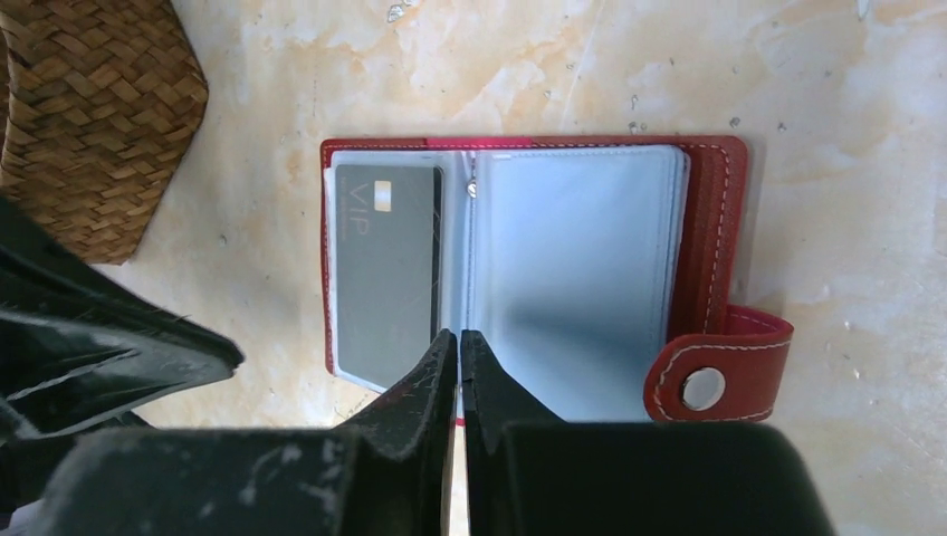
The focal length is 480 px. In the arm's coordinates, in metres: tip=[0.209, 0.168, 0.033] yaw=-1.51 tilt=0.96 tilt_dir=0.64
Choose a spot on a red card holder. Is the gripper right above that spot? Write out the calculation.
Red card holder: at (728, 340)
Spot straight below the gripper: (501, 325)
Error right in the image ≈ 0.074 m
Error up in the image ≈ 0.012 m (measured parallel to the ground, though from here the point appears below the landing spot)
Image right, in the arm's axes = (cos(yaw), sin(yaw)) = (cos(-1.51), sin(-1.51)) = (0.061, -0.998)
Image up, in the arm's axes = (-sin(yaw), cos(yaw)) = (0.998, 0.061)
Move = error right · image right + error up · image up = 0.074 · (0.061, -0.998) + 0.012 · (0.998, 0.061) = (0.016, -0.073) m
New position = tip + move = (0.209, 0.168) + (0.016, -0.073) = (0.225, 0.095) m
Distance to move = √(0.016² + (-0.073)²) = 0.075 m
Lined up (within 0.02 m)? 0.075 ≥ 0.02, so no
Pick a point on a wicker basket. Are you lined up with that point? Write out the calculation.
Wicker basket: at (106, 97)
Spot straight below the gripper: (501, 325)
Error right in the image ≈ -0.194 m
Error up in the image ≈ 0.093 m
Image right, in the arm's axes = (cos(yaw), sin(yaw)) = (cos(-1.51), sin(-1.51)) = (0.061, -0.998)
Image up, in the arm's axes = (-sin(yaw), cos(yaw)) = (0.998, 0.061)
Move = error right · image right + error up · image up = -0.194 · (0.061, -0.998) + 0.093 · (0.998, 0.061) = (0.081, 0.199) m
New position = tip + move = (0.209, 0.168) + (0.081, 0.199) = (0.290, 0.367) m
Distance to move = √(0.081² + 0.199²) = 0.215 m
Lined up (within 0.02 m)? 0.215 ≥ 0.02, so no
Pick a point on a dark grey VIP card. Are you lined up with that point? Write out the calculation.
Dark grey VIP card: at (385, 194)
Spot straight below the gripper: (501, 325)
Error right in the image ≈ -0.041 m
Error up in the image ≈ 0.045 m
Image right, in the arm's axes = (cos(yaw), sin(yaw)) = (cos(-1.51), sin(-1.51)) = (0.061, -0.998)
Image up, in the arm's axes = (-sin(yaw), cos(yaw)) = (0.998, 0.061)
Move = error right · image right + error up · image up = -0.041 · (0.061, -0.998) + 0.045 · (0.998, 0.061) = (0.042, 0.044) m
New position = tip + move = (0.209, 0.168) + (0.042, 0.044) = (0.251, 0.212) m
Distance to move = √(0.042² + 0.044²) = 0.061 m
Lined up (within 0.02 m)? 0.061 ≥ 0.02, so no
